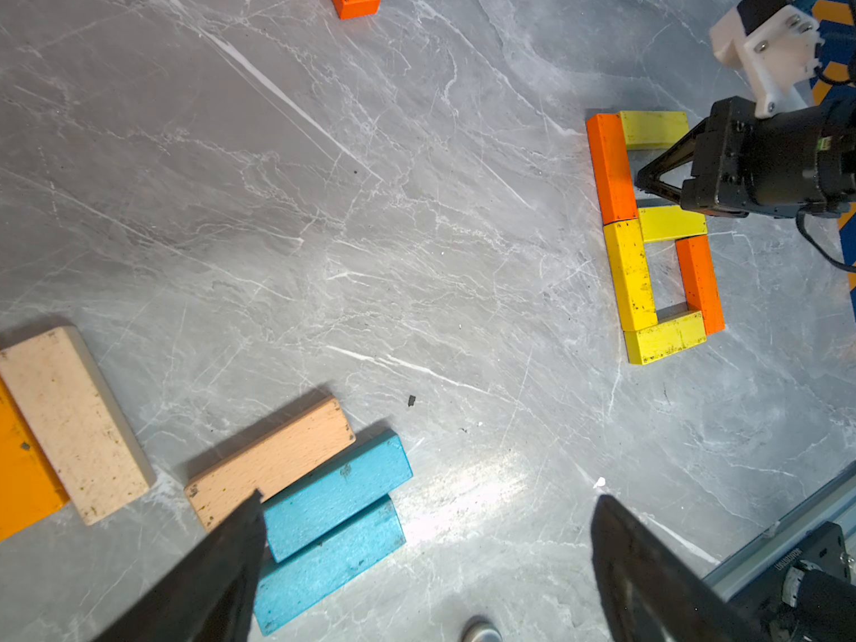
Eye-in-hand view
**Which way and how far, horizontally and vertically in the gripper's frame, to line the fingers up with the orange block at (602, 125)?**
Right by 15cm and up by 7cm

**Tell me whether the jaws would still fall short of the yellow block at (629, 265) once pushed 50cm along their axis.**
No

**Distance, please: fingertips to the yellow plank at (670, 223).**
36cm

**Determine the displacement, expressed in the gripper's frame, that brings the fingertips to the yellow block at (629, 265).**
Right by 17cm, down by 3cm and forward by 25cm

